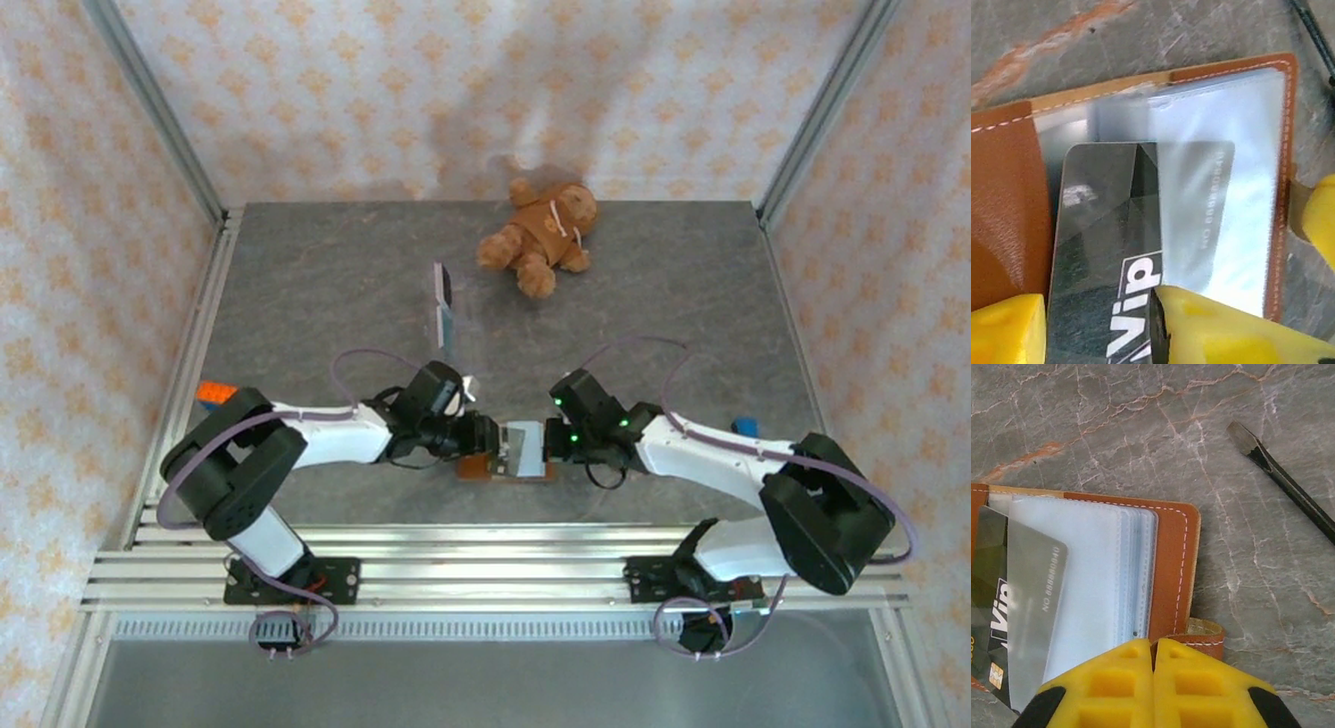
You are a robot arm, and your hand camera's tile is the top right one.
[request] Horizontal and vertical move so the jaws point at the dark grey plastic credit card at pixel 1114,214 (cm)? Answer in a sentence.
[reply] Move 0.2cm right and 1.7cm up to align with the dark grey plastic credit card at pixel 1114,214.
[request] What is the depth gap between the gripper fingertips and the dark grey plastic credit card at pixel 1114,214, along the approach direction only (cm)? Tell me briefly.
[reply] It's 1.0cm.
